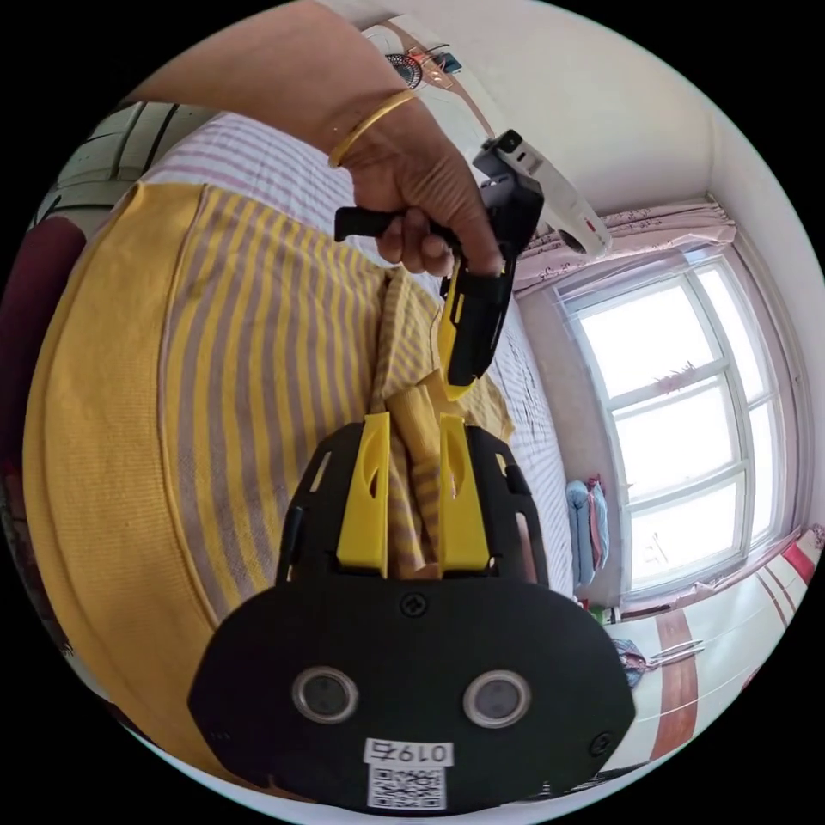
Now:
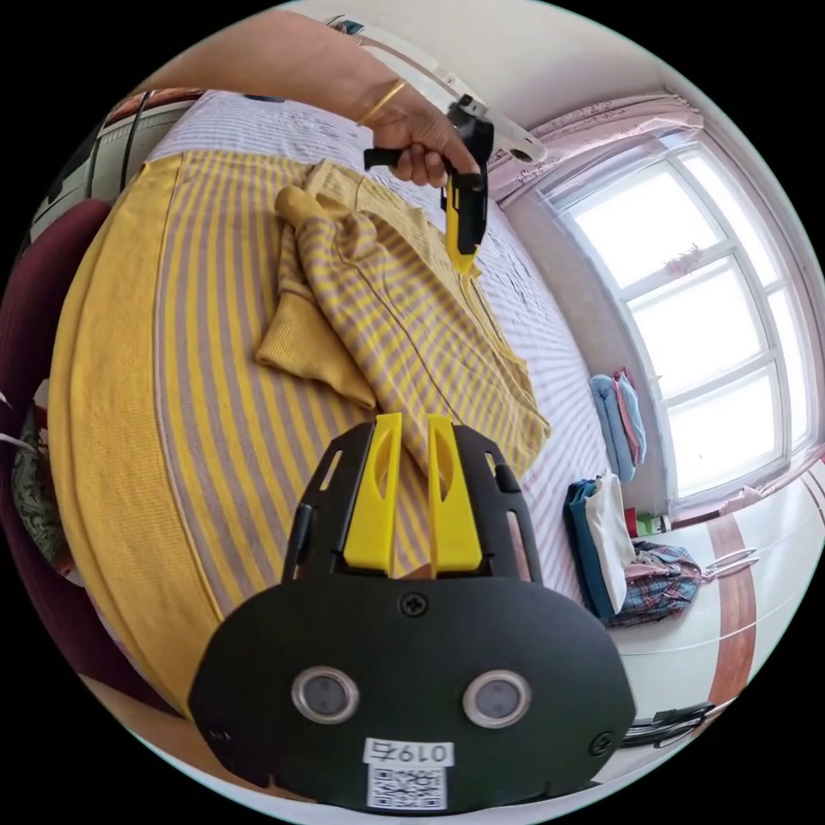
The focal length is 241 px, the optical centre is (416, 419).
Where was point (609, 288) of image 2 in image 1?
[600, 397]
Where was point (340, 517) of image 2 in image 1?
on the gripper
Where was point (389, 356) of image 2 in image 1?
hidden
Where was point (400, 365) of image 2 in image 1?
hidden
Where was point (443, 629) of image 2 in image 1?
on the gripper
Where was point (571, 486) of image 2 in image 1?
hidden
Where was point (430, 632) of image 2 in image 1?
on the gripper
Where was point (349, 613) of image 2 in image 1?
on the gripper
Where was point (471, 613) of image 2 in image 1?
on the gripper
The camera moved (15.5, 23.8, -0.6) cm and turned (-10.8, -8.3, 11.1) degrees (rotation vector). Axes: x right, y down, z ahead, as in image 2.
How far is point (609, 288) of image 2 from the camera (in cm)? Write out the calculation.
Match in image 1: (600, 397)
Lens distortion: too large to triangulate
Estimated depth ≈ 131.5 cm
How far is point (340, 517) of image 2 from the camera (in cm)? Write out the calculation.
Match in image 1: it moves with the camera, so can't triangulate
Estimated depth ≈ 6.9 cm
